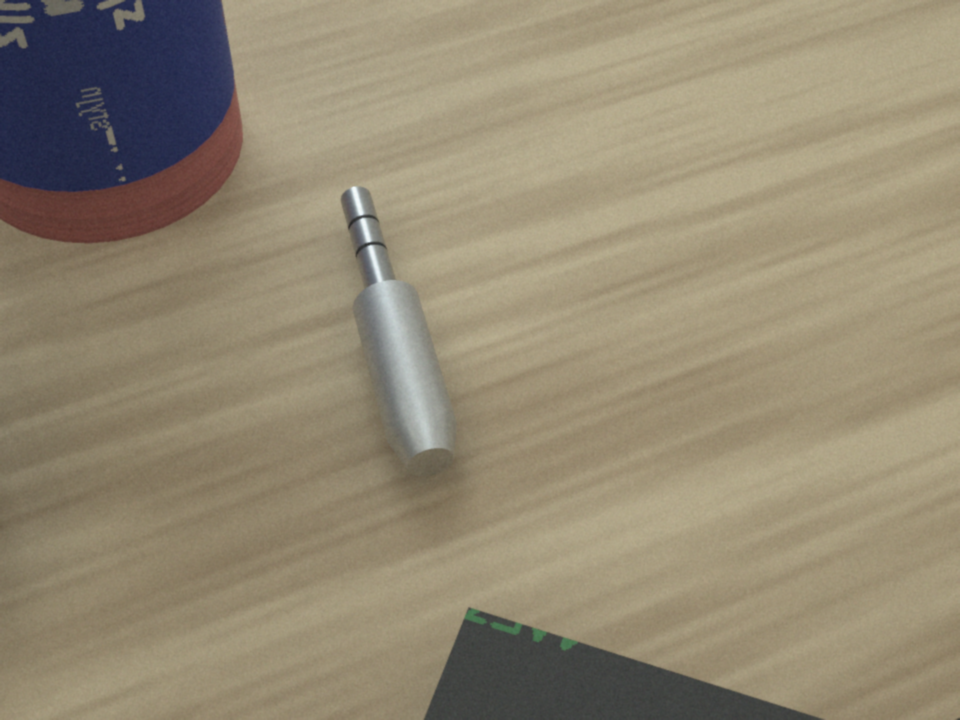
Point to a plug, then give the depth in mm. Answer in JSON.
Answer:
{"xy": [398, 349], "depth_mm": 263}

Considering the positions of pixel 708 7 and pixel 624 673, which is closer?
pixel 624 673

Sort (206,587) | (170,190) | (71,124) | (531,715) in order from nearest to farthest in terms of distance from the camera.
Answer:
(531,715), (206,587), (71,124), (170,190)

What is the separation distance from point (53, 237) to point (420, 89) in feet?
0.286

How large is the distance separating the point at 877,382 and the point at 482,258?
0.081m

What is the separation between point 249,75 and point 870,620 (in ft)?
0.594

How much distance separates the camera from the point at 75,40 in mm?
256

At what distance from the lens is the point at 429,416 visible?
25.4 centimetres

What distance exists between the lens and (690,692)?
0.741 feet

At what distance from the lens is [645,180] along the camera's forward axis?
0.308 meters

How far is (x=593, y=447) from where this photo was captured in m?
0.265

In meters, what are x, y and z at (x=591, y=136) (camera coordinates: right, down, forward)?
(0.024, -0.049, 0.316)

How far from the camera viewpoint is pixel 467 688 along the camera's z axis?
0.226 m

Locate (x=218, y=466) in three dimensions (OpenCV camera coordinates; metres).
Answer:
(-0.047, 0.019, 0.263)

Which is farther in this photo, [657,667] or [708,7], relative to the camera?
[708,7]

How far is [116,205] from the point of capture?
0.289 metres

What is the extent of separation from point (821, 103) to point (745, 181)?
0.031m

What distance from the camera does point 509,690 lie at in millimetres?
226
